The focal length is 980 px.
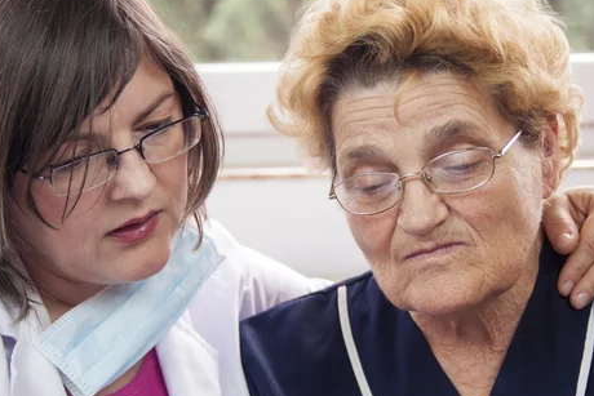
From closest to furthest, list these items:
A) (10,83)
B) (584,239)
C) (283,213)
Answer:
(10,83)
(584,239)
(283,213)

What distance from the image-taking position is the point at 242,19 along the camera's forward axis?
2602 millimetres

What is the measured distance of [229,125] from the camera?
98.1 inches

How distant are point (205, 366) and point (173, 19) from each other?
1.15 meters

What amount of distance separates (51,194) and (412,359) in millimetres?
679

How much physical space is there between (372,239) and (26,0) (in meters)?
0.66

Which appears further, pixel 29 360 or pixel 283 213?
pixel 283 213

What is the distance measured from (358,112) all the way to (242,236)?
2.73 ft

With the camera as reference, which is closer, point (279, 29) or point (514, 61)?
point (514, 61)

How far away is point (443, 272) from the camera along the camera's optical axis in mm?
1576

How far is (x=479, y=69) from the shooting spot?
1579mm

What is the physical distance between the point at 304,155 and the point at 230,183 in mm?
539

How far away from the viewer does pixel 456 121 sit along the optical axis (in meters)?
1.56

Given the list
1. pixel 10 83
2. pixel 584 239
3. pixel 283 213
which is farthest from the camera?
pixel 283 213

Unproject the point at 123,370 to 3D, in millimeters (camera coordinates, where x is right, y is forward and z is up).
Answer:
(-288, 1628, -287)

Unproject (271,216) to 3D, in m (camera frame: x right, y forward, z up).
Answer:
(-0.06, 2.35, -0.04)

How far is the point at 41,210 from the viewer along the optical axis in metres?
1.51

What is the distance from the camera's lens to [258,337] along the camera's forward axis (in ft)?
6.01

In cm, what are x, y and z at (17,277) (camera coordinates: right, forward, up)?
(-45, 159, -13)

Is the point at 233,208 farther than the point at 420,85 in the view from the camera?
Yes

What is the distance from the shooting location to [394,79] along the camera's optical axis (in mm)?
1600

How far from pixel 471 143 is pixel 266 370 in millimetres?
554

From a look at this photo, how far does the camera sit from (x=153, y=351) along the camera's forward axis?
5.81 ft
